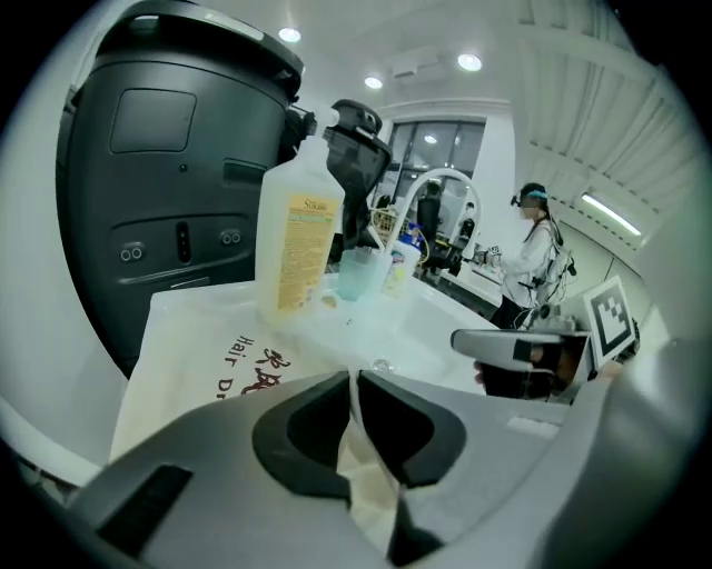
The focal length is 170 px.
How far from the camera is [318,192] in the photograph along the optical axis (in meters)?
0.179

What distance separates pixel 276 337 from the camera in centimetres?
23.4

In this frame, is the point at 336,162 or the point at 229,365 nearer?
the point at 229,365

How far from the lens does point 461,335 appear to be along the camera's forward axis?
0.487ft

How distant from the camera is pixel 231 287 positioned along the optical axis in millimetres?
256

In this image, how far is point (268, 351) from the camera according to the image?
8.00 inches

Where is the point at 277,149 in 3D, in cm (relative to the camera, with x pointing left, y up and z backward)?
(21.9, 38.8, -36.8)

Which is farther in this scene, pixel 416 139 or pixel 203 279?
pixel 416 139

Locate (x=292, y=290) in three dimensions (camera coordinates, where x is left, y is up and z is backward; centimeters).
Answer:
(9.2, -0.5, -23.3)

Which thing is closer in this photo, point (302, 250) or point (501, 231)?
point (302, 250)

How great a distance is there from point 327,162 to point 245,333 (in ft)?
2.620

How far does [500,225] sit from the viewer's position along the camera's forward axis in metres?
3.034

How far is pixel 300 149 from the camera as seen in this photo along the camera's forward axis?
16.1 centimetres

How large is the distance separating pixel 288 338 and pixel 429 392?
23.3 centimetres

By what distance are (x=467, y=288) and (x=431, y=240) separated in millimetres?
838

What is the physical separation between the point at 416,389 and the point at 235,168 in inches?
19.24

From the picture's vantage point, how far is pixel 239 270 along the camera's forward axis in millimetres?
412
